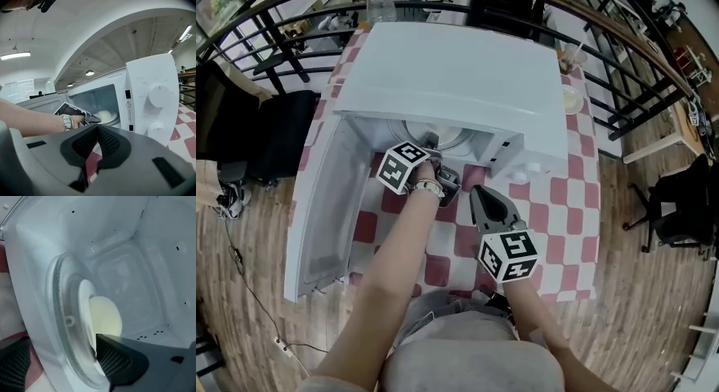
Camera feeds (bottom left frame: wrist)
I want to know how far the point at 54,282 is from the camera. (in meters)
0.086 m
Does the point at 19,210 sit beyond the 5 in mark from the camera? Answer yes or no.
no
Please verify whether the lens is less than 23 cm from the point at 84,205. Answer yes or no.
yes
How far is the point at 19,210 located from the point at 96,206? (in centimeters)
10.7 cm
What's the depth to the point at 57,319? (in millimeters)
74 mm
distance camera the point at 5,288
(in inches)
2.8 in
